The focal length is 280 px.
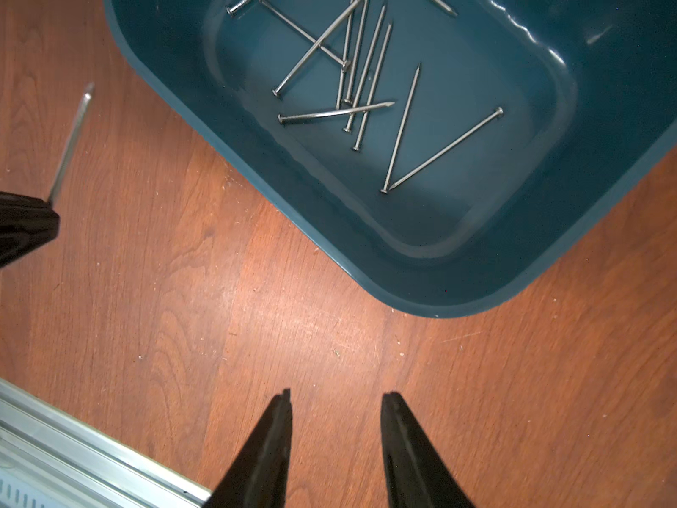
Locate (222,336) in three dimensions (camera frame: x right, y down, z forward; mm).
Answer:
(-89, 59, 221)

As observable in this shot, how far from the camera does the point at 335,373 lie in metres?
0.207

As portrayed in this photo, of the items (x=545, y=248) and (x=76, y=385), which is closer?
(x=545, y=248)

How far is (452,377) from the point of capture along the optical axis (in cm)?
18.9

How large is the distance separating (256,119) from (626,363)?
0.876ft

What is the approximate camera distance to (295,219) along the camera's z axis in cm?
12.7

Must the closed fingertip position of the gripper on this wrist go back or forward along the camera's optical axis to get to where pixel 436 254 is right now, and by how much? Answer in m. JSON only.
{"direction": "forward", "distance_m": 0.078}

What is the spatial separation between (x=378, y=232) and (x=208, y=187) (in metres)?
0.125

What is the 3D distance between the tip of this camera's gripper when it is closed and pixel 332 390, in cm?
12.1

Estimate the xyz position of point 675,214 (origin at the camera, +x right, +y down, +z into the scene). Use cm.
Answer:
(18.4, -2.0, 15.1)

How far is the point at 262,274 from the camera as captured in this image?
207 mm

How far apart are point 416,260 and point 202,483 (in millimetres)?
254

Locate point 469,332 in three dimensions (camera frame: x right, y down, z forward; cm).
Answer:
(8.4, 4.7, 18.2)

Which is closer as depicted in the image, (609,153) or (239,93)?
(609,153)

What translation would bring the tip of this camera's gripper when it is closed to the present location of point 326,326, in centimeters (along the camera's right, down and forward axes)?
(-1.1, -0.2, 10.7)

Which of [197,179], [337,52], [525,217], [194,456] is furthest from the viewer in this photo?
[194,456]

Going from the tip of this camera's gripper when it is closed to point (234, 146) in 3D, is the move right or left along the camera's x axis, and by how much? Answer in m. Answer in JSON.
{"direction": "left", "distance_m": 0.051}

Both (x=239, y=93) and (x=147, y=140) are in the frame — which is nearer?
(x=239, y=93)

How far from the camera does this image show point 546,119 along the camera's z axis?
0.506 feet

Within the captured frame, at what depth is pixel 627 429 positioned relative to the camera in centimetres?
17.2

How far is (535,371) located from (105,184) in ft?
1.078

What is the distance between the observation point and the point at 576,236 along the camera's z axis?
0.348 ft

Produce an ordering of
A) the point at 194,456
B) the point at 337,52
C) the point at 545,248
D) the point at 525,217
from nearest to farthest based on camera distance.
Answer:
1. the point at 545,248
2. the point at 525,217
3. the point at 337,52
4. the point at 194,456

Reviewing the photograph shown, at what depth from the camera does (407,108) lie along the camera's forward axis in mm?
166

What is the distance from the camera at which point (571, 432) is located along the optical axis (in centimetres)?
17.9

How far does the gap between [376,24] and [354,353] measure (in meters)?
0.194

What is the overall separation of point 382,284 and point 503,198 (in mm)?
93
